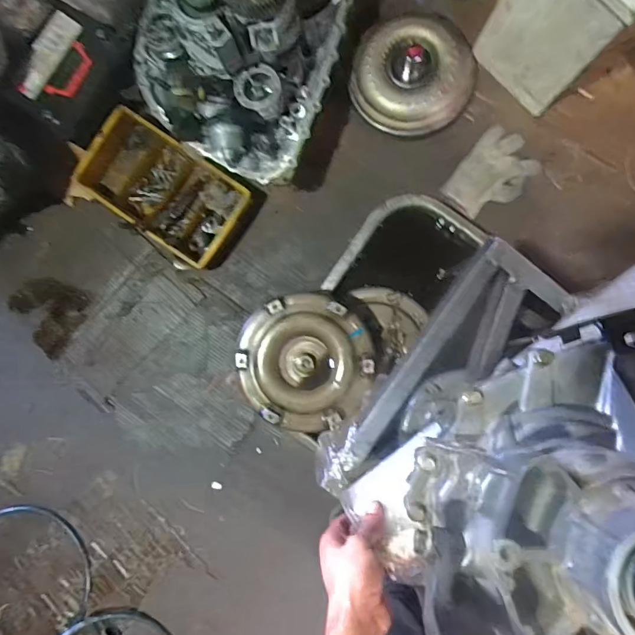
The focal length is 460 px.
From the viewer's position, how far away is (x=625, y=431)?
39.4 centimetres

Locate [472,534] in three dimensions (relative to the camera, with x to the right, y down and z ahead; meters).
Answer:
(0.114, 0.160, 0.339)

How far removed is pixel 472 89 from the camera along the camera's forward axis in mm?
991

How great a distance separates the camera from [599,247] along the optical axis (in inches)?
37.89

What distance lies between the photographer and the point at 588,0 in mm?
751

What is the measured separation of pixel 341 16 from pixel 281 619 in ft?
4.247

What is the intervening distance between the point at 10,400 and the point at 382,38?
3.982ft

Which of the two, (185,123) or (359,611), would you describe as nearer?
(359,611)

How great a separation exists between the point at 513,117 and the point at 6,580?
5.455 ft

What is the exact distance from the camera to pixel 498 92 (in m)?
1.016

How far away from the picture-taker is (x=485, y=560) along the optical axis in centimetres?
32.2

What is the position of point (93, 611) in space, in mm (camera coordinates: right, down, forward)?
(-549, 722, 1129)

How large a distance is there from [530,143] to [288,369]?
72.6 cm

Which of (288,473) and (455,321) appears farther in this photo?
(288,473)

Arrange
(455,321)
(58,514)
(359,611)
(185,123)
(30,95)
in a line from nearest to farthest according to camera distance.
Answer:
(359,611) < (455,321) < (185,123) < (30,95) < (58,514)

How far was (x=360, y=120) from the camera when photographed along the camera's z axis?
105.3 cm

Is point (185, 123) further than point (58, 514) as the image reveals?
No

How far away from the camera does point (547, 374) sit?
1.421 feet

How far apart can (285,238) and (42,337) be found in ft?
2.191

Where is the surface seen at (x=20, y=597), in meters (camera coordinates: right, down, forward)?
(-0.724, 0.682, 1.121)

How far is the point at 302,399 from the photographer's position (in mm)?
840

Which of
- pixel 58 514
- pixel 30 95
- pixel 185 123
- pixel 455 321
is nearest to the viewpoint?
pixel 455 321

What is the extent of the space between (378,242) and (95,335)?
0.737 meters
